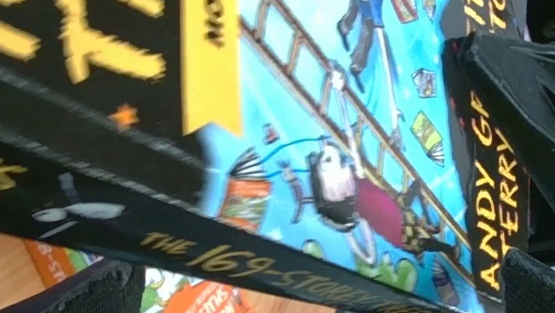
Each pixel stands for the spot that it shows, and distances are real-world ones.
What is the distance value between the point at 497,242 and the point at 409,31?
0.220 feet

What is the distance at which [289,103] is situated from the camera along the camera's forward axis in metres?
0.12

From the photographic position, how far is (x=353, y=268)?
4.99 inches

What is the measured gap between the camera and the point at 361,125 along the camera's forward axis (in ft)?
0.46

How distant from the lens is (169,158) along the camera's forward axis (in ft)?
0.32

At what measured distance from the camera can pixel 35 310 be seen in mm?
105

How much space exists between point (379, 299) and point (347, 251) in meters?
0.02

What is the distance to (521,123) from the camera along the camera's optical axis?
0.18 meters

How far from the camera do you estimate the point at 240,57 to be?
11.5 centimetres

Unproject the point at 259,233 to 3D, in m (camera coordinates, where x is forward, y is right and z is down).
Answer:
(0.108, -0.003, 0.014)

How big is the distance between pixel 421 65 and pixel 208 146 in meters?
0.08

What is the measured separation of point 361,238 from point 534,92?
0.10 meters

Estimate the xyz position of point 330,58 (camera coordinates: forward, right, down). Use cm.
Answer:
(13.6, 1.2, -2.2)

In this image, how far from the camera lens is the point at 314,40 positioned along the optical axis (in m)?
0.13

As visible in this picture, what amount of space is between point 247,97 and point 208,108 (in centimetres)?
1.0

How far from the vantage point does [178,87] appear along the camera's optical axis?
10.2 centimetres

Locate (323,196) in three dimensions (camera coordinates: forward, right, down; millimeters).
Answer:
(124, 10, 8)
